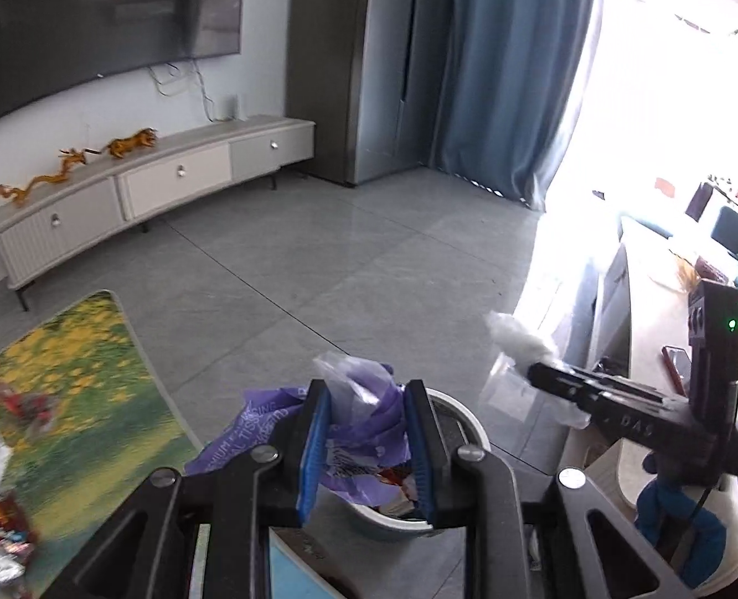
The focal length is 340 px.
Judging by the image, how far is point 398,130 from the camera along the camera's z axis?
1973 millimetres

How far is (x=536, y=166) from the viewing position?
6.363 feet

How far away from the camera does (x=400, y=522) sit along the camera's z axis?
0.37 m

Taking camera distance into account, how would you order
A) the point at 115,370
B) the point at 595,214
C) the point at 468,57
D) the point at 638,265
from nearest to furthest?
the point at 115,370
the point at 638,265
the point at 468,57
the point at 595,214

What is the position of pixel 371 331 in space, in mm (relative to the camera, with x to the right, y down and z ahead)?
(8, 97, 1046)

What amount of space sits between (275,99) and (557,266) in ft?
6.30

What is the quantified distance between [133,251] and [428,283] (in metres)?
1.31

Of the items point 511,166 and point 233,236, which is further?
point 511,166

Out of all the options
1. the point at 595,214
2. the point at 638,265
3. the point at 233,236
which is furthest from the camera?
the point at 595,214

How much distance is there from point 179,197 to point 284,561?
1.61 metres

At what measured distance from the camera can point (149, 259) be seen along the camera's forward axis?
1.24 meters

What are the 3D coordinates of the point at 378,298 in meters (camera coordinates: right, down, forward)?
(0.034, -0.002, 1.172)

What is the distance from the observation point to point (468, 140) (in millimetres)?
2132

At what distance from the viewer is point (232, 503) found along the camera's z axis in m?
0.06

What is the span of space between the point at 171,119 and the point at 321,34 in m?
0.96

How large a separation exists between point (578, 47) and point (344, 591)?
8.218 ft

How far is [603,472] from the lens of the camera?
0.36 metres

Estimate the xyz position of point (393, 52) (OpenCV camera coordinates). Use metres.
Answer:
(0.143, -1.407, 1.560)

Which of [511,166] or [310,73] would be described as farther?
[511,166]

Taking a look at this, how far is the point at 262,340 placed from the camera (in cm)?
96.7

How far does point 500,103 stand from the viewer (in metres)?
1.81

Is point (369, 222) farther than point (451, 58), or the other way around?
point (451, 58)

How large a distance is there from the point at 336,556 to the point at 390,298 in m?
0.84
